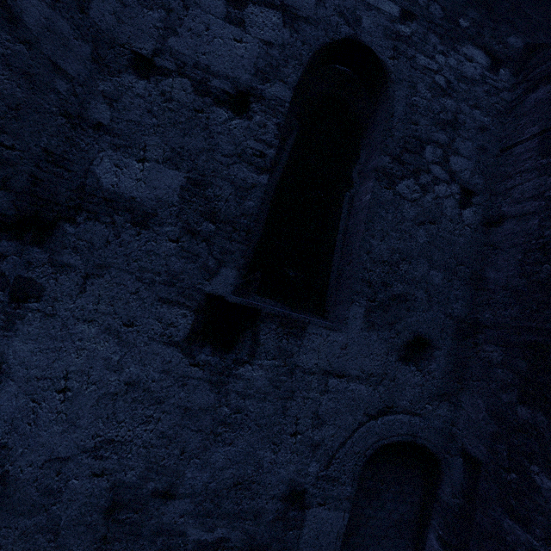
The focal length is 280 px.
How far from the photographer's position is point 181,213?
85.9 inches

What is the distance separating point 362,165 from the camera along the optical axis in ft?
9.45

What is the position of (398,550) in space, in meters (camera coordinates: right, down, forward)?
(1.11, 2.48, 2.49)

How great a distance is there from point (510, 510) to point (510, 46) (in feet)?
14.4

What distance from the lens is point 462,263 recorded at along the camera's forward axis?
2.74m

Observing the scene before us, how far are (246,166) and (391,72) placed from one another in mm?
1734

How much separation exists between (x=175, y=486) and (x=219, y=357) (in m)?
1.01

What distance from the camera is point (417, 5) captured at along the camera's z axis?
2734 mm

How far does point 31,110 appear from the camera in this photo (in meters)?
1.82

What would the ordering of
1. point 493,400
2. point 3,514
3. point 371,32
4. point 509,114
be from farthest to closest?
point 509,114
point 371,32
point 493,400
point 3,514

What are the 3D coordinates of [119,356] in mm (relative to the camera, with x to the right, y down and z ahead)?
(-1163, 606, 2051)

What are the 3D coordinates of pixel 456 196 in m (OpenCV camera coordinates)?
(1.81, -0.79, 2.76)

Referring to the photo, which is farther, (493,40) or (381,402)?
(493,40)

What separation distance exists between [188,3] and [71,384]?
310 cm

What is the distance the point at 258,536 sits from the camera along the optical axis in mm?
2225

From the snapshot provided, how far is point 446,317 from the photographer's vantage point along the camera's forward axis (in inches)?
106

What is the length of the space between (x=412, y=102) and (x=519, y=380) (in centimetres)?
264

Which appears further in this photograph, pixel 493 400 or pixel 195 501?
pixel 493 400

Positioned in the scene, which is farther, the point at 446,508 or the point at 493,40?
the point at 493,40

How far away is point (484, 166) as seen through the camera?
284 centimetres

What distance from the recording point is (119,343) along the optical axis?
2.05m

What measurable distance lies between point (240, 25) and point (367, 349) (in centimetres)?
301

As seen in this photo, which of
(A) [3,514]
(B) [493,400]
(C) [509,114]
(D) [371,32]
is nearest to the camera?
(A) [3,514]
